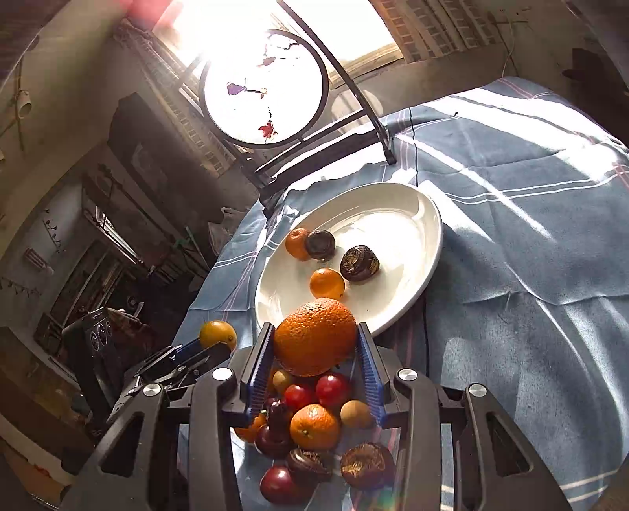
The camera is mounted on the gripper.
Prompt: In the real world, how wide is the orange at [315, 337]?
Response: 0.044 m

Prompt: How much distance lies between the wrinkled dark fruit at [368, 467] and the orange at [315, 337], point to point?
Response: 0.113 m

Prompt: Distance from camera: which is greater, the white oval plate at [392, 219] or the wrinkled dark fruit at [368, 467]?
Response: the white oval plate

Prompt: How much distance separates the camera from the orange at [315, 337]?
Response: 0.112 m

